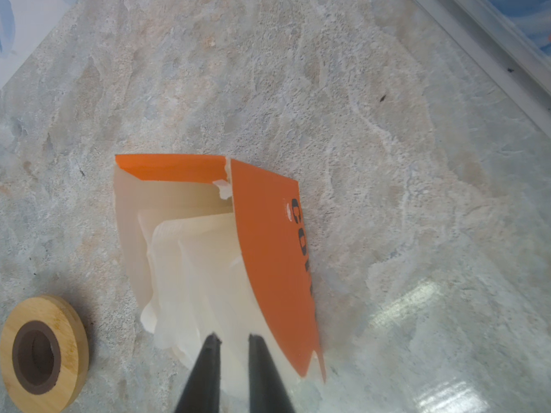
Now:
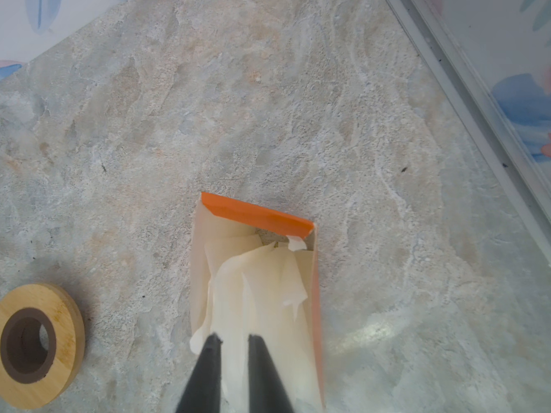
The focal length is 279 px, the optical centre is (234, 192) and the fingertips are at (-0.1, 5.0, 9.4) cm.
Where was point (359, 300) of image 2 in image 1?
[355, 252]
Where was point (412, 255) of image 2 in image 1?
[407, 190]
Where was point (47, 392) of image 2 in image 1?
[59, 400]
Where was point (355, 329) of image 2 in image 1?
[356, 285]
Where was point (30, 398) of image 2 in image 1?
[45, 408]
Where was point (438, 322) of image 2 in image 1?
[450, 259]
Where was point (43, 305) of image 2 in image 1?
[43, 316]
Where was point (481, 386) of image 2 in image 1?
[512, 323]
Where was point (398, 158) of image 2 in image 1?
[374, 87]
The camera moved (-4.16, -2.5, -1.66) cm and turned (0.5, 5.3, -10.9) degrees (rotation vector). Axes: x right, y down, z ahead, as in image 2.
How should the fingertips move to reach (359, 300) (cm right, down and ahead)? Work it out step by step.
Same point in image 1: (355, 252)
Lens distortion: small
With the camera's turn undone = (355, 252) rotated by (-0.5, -5.3, 10.9) degrees = (313, 271)
Parallax in x = 313 - 359 = -46 px
Pixels from centre = 313 - 234 = 79 px
Depth = (focal length × move right - pixels from centre × move ahead) / parallax = (279 × (-4.16) - 79 × (-1.66)) / (-46) = (-1160.64 - (-131.14)) / (-46) = -1029.5 / (-46) = 22.4 cm
Right of the camera ≈ 10.1 cm
Down from the camera ≈ 8.2 cm
Offset = (right, down, depth) - fingertips = (10.1, 8.2, 22.4) - (-0.1, 5.0, 9.4) = (10.2, 3.2, 13.0) cm
Between the fingers? no
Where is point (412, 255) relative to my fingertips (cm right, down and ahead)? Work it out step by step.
Same point in image 1: (407, 190)
Lens distortion: small
With the camera's turn undone = (407, 190) rotated by (-0.5, -5.3, 10.9) degrees = (371, 221)
Parallax in x = 371 - 412 = -41 px
Pixels from centre = 371 - 234 = 137 px
Depth = (focal length × move right - pixels from centre × move ahead) / parallax = (279 × (-4.16) - 137 × (-1.66)) / (-41) = (-1160.64 - (-227.42)) / (-41) = -933.22 / (-41) = 22.8 cm
Right of the camera ≈ 14.7 cm
Down from the camera ≈ 4.9 cm
Offset = (right, down, depth) - fingertips = (14.7, 4.9, 22.8) - (-0.1, 5.0, 9.4) = (14.8, -0.1, 13.4) cm
Between the fingers? no
